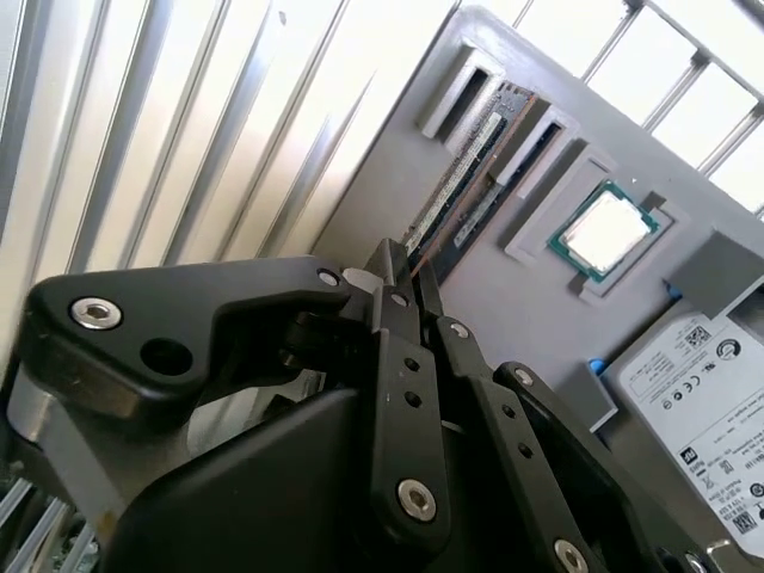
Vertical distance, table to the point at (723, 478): 83 mm
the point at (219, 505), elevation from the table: 174 mm
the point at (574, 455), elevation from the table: 142 mm
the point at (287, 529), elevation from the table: 175 mm
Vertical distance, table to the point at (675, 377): 37 mm
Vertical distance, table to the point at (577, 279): 0 mm
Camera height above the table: 212 mm
